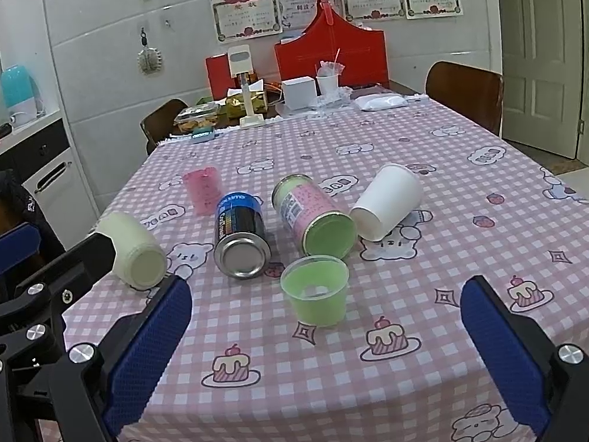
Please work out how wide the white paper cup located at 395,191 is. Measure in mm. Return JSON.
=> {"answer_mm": 59}
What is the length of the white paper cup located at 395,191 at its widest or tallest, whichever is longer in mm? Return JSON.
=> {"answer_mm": 104}
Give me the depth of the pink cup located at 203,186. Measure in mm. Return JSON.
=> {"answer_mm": 546}
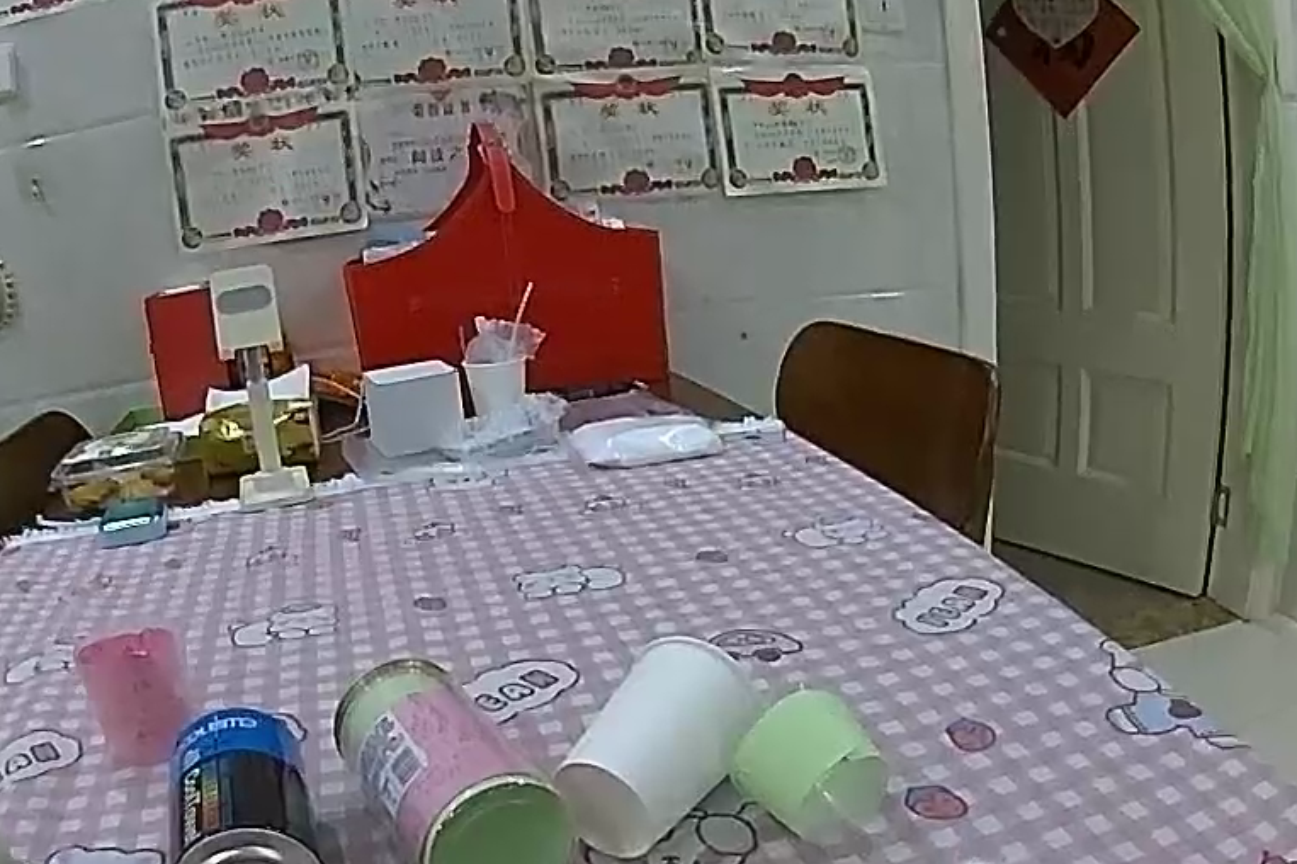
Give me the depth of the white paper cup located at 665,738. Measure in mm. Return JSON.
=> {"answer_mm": 442}
